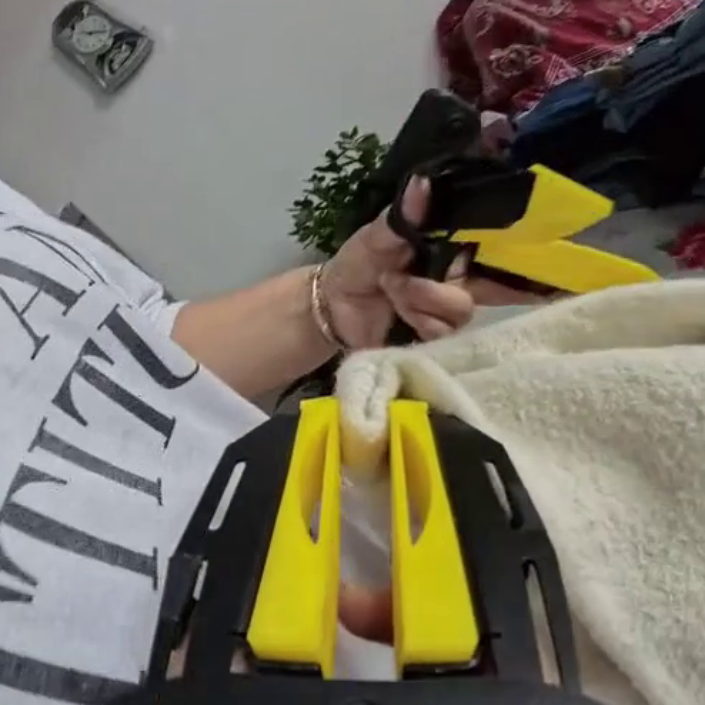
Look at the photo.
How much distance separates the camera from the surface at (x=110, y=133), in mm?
1444mm
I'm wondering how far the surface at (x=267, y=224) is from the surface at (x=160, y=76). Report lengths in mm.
819mm
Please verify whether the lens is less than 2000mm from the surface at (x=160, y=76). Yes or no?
yes
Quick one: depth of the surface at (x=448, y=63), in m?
1.385m
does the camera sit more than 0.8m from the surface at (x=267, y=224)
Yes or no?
yes
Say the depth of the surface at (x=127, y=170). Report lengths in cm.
152.8cm
